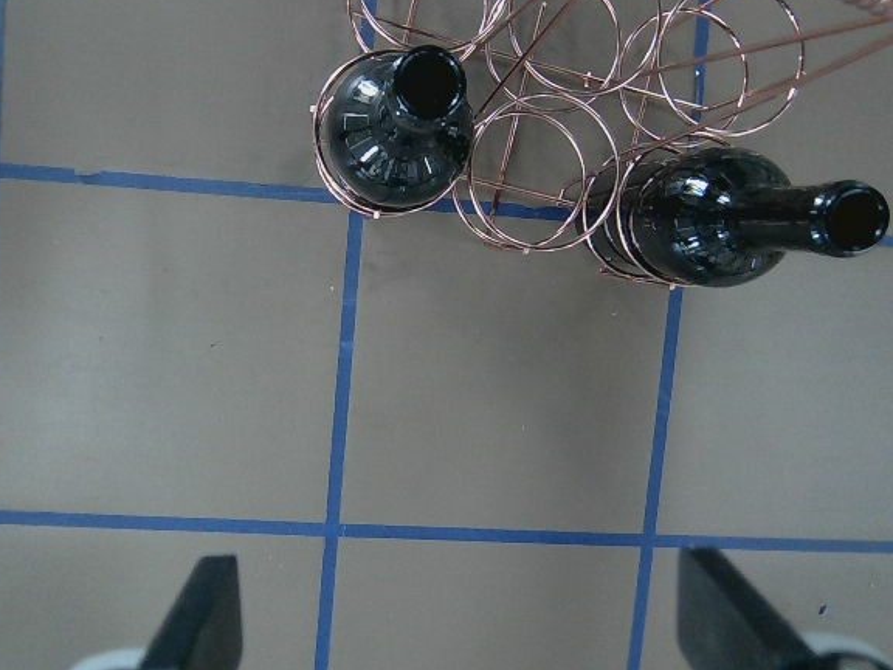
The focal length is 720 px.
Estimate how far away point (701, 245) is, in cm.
35.1
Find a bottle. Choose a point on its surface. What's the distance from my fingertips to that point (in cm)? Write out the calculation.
Where the fingertips would meet: at (454, 566), depth ≈ 16.0 cm
Bottle: at (712, 216), depth ≈ 34.4 cm
Forward = object depth − fingertip depth = 34.4 − 16.0 = 18.4 cm
Right of the fingertips ≈ 13.6 cm
Down from the fingertips ≈ -9.8 cm
Total distance = √(forward² + right² + down²) = √(18.4² + 13.6² + (-9.8)²) = 24.9 cm
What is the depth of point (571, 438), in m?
0.531
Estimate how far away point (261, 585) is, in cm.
52.1
